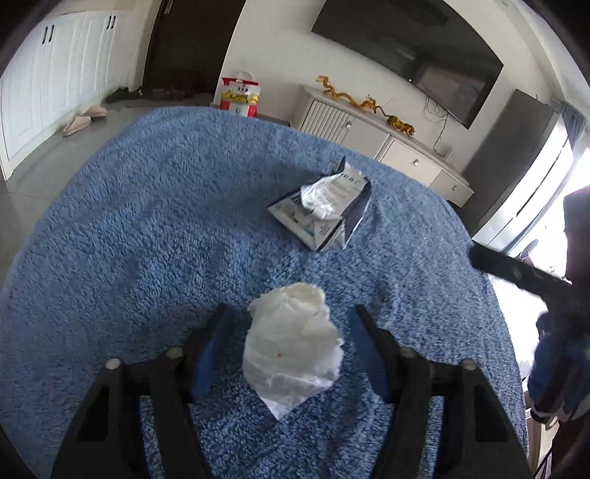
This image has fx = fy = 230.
the point at 273,65 range from camera - 116.7 cm
the point at 203,300 range from camera - 12.5 cm
the point at 423,77 range from camera - 111.8 cm
the point at 388,219 range from camera - 26.0 cm
the point at 123,263 range from camera - 11.6 cm
the point at 131,283 range from camera - 11.2 cm
the point at 388,219–the point at 123,263 distance - 27.2 cm
